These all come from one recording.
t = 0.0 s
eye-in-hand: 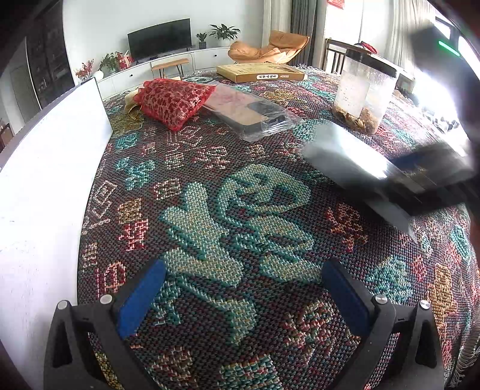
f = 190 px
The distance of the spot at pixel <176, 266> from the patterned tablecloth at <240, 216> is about 6 cm.
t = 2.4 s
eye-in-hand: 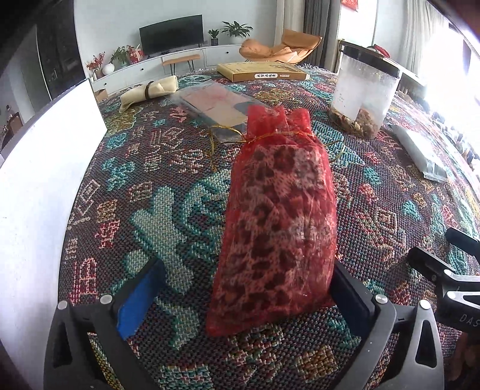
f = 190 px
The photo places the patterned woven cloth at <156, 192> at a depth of 15 cm.
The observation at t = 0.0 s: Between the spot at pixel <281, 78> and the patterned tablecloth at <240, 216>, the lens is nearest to the patterned tablecloth at <240, 216>.
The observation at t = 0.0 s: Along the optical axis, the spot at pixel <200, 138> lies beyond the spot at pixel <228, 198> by 5 cm.
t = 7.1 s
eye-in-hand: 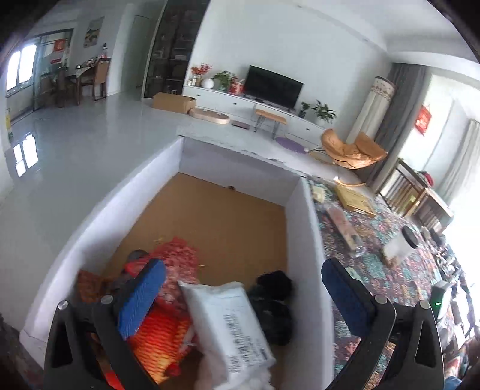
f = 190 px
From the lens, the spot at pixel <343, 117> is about 253 cm away.
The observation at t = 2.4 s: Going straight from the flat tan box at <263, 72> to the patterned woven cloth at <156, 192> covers 34 cm.
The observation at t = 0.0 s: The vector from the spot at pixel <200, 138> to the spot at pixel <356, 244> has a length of 19 cm.
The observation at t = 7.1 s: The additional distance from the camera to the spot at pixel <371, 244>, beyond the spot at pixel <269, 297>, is 23 cm.
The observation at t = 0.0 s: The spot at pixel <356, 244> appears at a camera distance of 12 cm.
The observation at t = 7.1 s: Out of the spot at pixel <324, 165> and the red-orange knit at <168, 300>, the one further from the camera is the spot at pixel <324, 165>.
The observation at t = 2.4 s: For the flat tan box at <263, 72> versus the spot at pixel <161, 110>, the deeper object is the flat tan box at <263, 72>.
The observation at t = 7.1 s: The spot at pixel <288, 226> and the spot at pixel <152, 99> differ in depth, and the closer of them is the spot at pixel <288, 226>.
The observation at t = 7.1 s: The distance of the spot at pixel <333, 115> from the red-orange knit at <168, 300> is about 326 cm.
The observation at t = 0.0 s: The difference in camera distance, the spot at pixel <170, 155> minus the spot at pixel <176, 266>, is 7 cm.
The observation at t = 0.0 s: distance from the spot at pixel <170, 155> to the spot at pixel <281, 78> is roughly 34 cm
